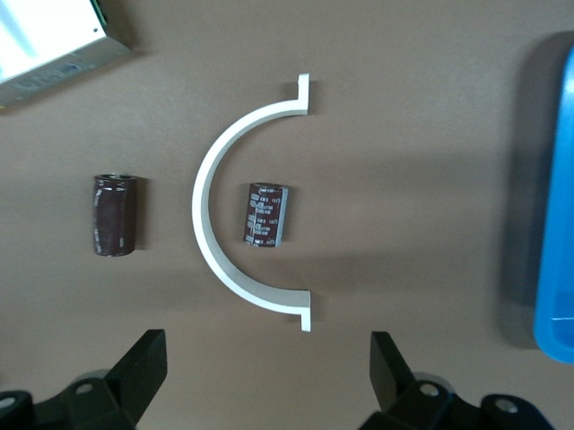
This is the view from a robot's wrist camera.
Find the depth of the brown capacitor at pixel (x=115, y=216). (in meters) 0.27 meters
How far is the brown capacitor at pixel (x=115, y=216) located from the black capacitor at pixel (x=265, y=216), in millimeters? 115 millimeters
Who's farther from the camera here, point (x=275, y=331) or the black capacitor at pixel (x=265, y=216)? Point (x=275, y=331)
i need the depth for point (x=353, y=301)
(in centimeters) 31 centimeters
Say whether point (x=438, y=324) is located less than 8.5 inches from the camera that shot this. No
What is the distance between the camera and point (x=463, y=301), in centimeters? 31 centimeters
